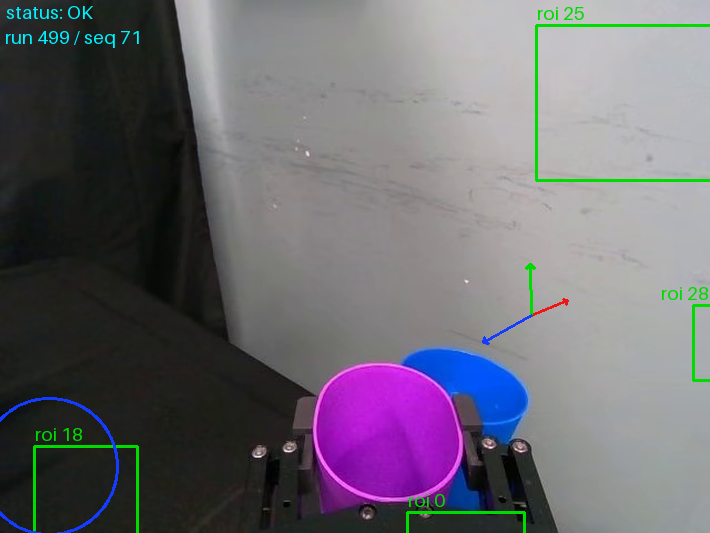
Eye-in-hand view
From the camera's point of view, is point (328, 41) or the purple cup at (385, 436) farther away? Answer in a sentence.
Of the purple cup at (385, 436) and point (328, 41), the more remote from the camera is point (328, 41).

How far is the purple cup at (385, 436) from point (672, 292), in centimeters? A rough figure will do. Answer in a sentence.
The distance from the purple cup at (385, 436) to point (672, 292) is 47 cm.

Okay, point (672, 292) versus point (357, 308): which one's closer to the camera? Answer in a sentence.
Between point (672, 292) and point (357, 308), the one closer to the camera is point (672, 292).

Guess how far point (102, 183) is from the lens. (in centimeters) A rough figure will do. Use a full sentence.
The distance between the camera and point (102, 183) comes out to 73 cm.

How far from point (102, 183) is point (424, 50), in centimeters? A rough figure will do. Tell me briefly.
The distance separating point (424, 50) and point (102, 183) is roughly 56 cm.

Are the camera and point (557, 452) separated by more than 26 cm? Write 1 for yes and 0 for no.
1

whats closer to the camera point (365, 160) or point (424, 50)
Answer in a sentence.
Of point (365, 160) and point (424, 50), the shallower in depth is point (424, 50).

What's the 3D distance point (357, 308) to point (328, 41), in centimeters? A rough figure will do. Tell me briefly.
Straight-line distance, point (357, 308) to point (328, 41): 44 cm.

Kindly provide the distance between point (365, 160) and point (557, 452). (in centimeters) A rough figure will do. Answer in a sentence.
Point (557, 452) lies at a distance from point (365, 160) of about 53 cm.

